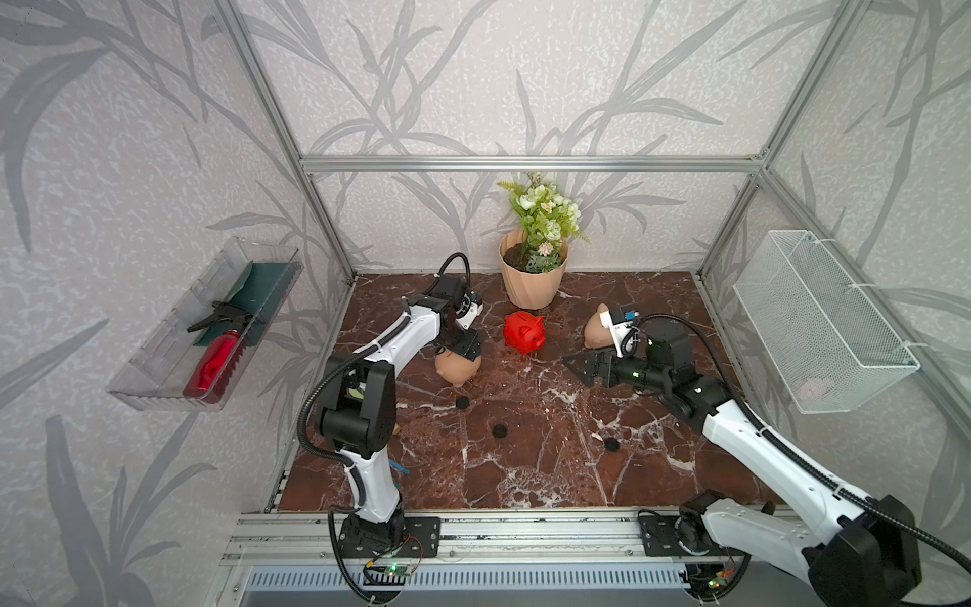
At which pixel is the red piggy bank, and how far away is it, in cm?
(523, 332), 95.6 cm
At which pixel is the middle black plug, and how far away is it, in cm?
(499, 431), 89.9 cm
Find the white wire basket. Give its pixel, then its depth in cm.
(827, 335), 64.7 cm
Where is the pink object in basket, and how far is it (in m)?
(809, 392), 0.726 m
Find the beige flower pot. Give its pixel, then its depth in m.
(533, 273), 0.977 m
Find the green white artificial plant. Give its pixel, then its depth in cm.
(544, 217), 93.2 cm
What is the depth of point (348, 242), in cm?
117.9
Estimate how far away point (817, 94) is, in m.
0.815
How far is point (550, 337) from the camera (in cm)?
107.3
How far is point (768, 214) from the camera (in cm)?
97.4
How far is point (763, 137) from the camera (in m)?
0.930
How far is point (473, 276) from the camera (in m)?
1.226
